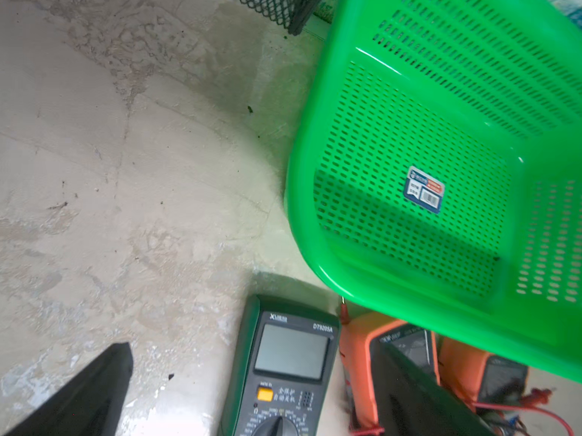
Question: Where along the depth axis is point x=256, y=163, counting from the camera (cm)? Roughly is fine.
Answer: 23 cm

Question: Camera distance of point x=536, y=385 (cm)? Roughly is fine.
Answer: 39 cm

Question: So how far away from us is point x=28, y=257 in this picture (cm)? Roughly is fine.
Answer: 16 cm

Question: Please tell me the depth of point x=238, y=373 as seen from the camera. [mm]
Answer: 204 mm

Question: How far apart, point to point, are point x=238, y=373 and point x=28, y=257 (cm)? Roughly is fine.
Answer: 18 cm

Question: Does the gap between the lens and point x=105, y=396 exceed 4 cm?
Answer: Yes

